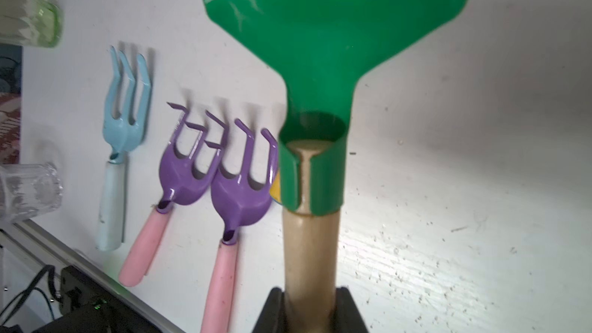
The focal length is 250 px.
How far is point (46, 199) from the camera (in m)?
0.348
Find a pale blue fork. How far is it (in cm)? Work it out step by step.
Pixel: (122, 132)
Opposite edges: (113, 250), (131, 68)
Size in pixels = √((131 - 113)² + (250 - 68)²) = 183 px
Actual size ≈ 19.9 cm
Distance = focal length × actual size / size in pixels = 250 × 19.9 / 183 = 27.2 cm
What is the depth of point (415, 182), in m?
0.182
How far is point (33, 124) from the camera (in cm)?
37.8
